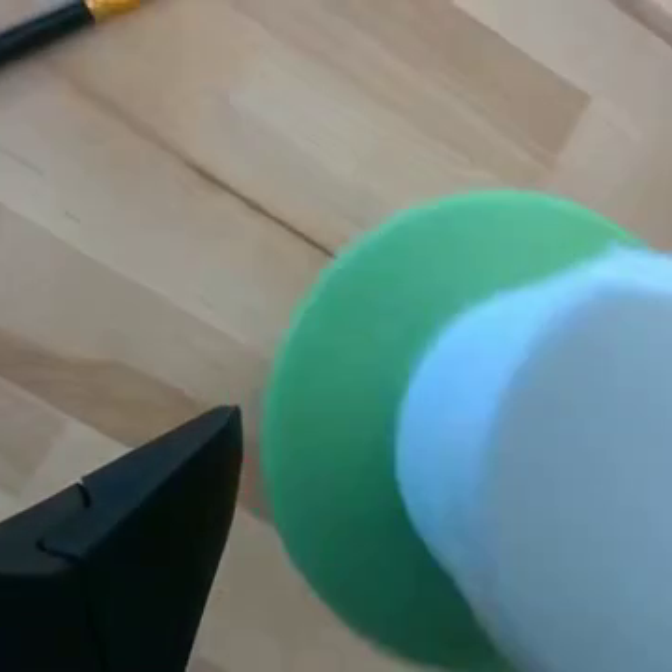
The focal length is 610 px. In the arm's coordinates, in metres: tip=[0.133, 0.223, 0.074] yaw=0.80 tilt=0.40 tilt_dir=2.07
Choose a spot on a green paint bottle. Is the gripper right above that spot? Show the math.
Green paint bottle: pixel (363, 355)
Where the gripper would land: (377, 393)
Error right in the image ≈ -0.017 m
Error up in the image ≈ 0.015 m
Image right, in the arm's axes = (cos(yaw), sin(yaw)) = (cos(0.80), sin(0.80)) = (0.697, 0.717)
Image up, in the arm's axes = (-sin(yaw), cos(yaw)) = (-0.717, 0.697)
Move = error right × image right + error up × image up = -0.017 × (0.697, 0.717) + 0.015 × (-0.717, 0.697) = (-0.023, -0.002) m
Target = tip + move = (0.133, 0.223) + (-0.023, -0.002) = (0.110, 0.221) m
Length of the move = √((-0.023)² + (-0.002)²) = 0.023 m
Lined up (within 0.02 m)? 0.023 ≥ 0.02, so no
